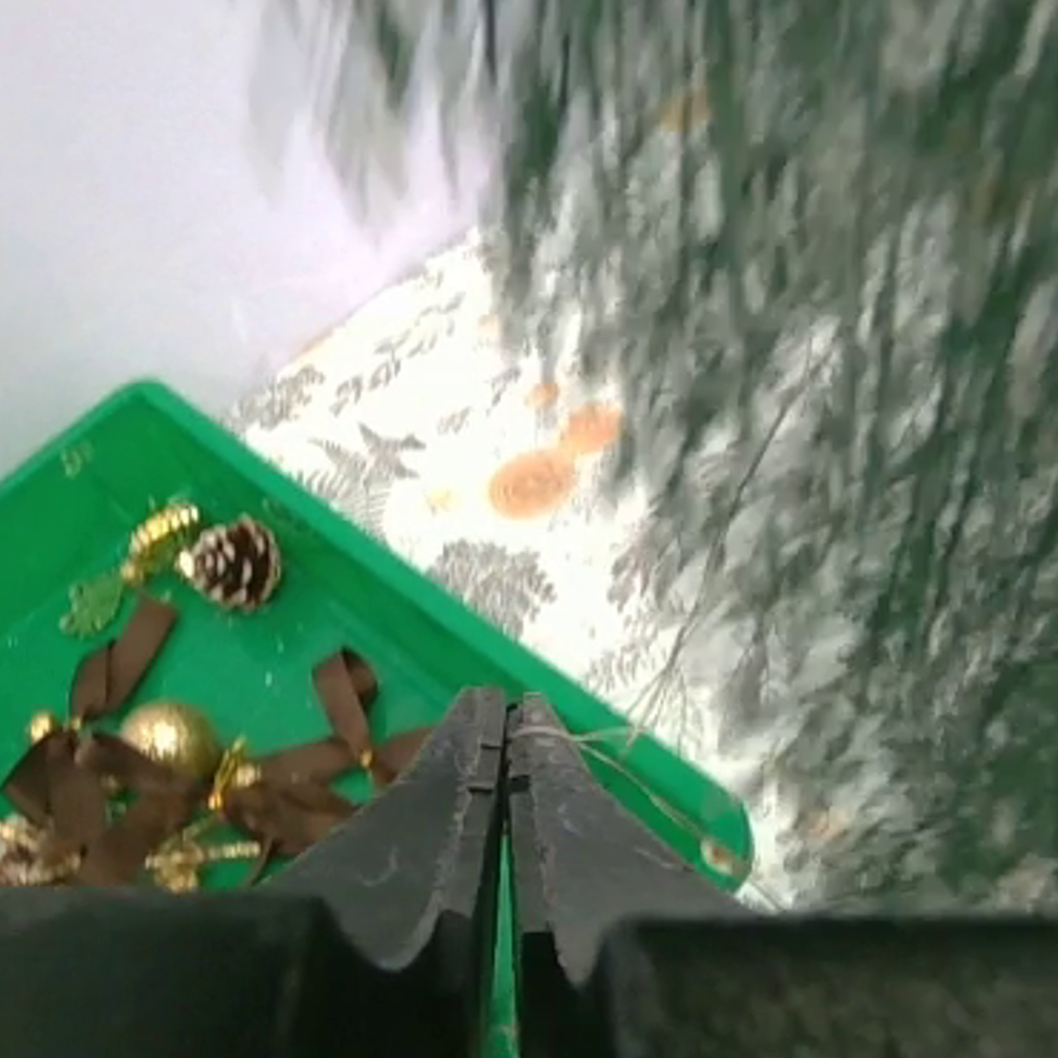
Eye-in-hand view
(1) Moving the frosted pine cone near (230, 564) away from the photo's centre by pushing: which side is the pusher on, right or left?
Solution: right
(2) To tow the frosted pine cone further from the centre of the photo, which side of it should the rope be tied to, left or right?
Solution: left
